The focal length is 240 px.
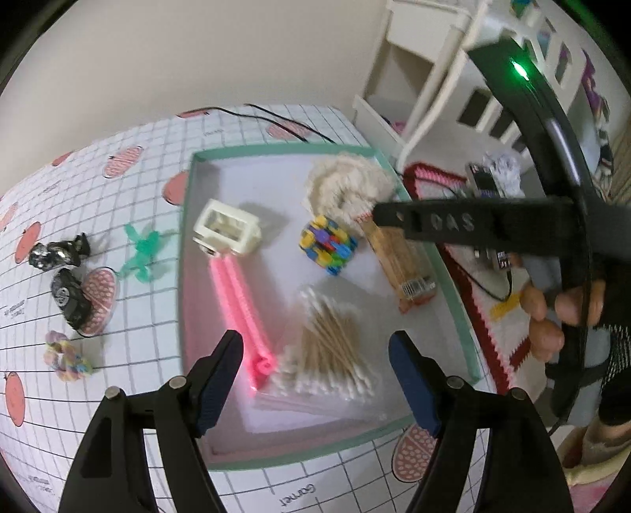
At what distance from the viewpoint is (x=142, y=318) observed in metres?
0.16

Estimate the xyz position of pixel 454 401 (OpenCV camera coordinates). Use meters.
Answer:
(0.045, 0.042, 0.061)

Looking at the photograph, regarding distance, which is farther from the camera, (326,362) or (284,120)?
(284,120)

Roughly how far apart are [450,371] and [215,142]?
15.46 inches

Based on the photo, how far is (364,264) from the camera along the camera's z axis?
226mm

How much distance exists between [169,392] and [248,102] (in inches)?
20.72

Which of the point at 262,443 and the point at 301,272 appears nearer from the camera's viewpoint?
the point at 262,443

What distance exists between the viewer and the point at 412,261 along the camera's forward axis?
0.21 metres

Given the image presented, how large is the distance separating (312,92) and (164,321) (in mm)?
509

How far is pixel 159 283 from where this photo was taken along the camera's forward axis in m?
0.18

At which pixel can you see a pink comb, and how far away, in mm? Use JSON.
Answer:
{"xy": [241, 304], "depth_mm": 164}

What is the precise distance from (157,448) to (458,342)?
28.7 centimetres

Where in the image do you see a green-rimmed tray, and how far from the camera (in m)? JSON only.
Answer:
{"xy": [188, 221], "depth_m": 0.200}

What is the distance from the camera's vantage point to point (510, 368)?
0.674 ft

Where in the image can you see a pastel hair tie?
(65, 357)

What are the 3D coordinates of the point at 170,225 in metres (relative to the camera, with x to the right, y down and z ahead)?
(-0.145, -0.046, 0.210)

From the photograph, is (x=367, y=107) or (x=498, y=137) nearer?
(x=498, y=137)

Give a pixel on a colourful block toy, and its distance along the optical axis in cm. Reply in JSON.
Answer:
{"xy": [327, 247], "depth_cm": 18.7}

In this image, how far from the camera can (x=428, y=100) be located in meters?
0.27

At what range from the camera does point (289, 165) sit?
0.881 ft

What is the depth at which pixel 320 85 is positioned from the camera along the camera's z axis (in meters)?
0.41

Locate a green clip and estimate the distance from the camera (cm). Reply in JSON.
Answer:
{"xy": [142, 253], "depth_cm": 18.1}
